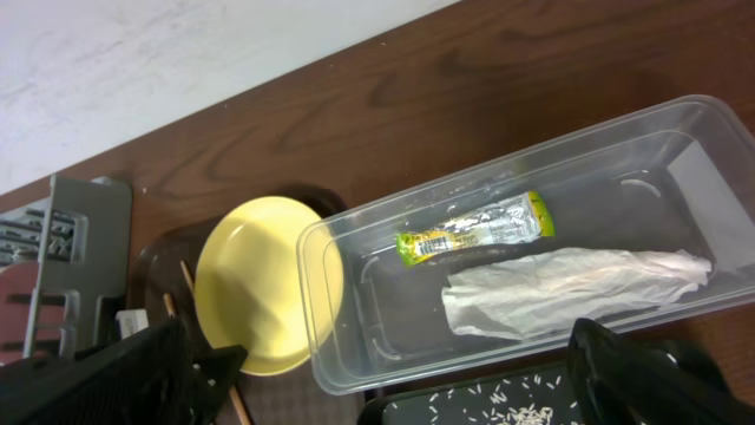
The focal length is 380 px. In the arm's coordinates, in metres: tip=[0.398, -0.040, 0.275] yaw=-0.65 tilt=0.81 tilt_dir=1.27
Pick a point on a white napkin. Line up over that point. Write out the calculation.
White napkin: at (520, 299)
Going straight down, the gripper lands at: (479, 343)
Error right in the image ≈ 0.038 m
Error up in the image ≈ 0.035 m
Image right, in the arm's axes = (cos(yaw), sin(yaw)) = (cos(-0.65), sin(-0.65)) = (0.796, -0.605)
Image up, in the arm's axes = (-sin(yaw), cos(yaw)) = (0.605, 0.796)
Move = error right × image right + error up × image up = 0.038 × (0.796, -0.605) + 0.035 × (0.605, 0.796) = (0.051, 0.005) m
Goal = tip + move = (0.398, -0.040) + (0.051, 0.005) = (0.449, -0.035) m
Distance to move = √(0.051² + 0.005²) = 0.051 m
Already lined up (within 0.02 m)? 0.051 ≥ 0.02, so no
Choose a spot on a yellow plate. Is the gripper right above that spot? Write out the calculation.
Yellow plate: at (248, 291)
Going straight down, the gripper lands at: (479, 343)
Error right in the image ≈ -0.254 m
Error up in the image ≈ 0.053 m
Image right, in the arm's axes = (cos(yaw), sin(yaw)) = (cos(-0.65), sin(-0.65)) = (0.796, -0.605)
Image up, in the arm's axes = (-sin(yaw), cos(yaw)) = (0.605, 0.796)
Move = error right × image right + error up × image up = -0.254 × (0.796, -0.605) + 0.053 × (0.605, 0.796) = (-0.170, 0.196) m
Goal = tip + move = (0.398, -0.040) + (-0.170, 0.196) = (0.228, 0.156) m
Distance to move = √((-0.170)² + 0.196²) = 0.259 m
Lined up (within 0.02 m)? 0.259 ≥ 0.02, so no
